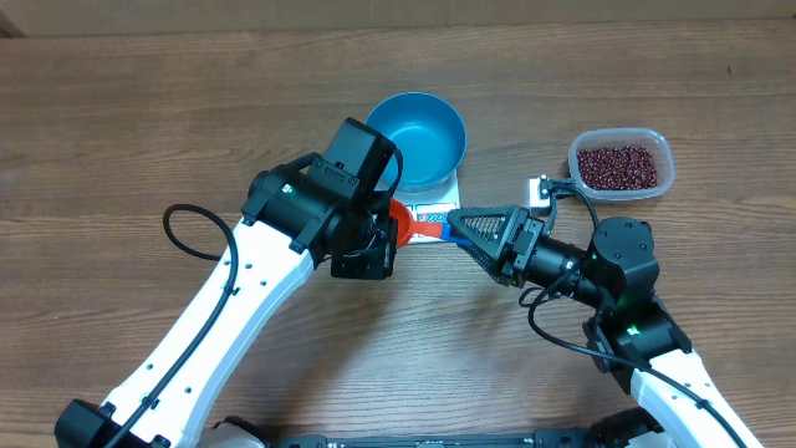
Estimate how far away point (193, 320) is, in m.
0.424
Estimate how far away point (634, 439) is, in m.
0.668
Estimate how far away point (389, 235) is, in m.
0.638
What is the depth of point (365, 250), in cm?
61.4
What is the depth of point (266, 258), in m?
0.446
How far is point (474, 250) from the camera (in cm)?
72.7
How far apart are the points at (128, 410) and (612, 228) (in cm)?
45.2
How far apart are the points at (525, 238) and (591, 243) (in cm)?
8.3
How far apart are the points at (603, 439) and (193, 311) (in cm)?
53.0
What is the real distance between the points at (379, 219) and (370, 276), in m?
0.065
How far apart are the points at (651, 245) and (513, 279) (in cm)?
16.3
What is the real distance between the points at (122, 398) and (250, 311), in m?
0.104
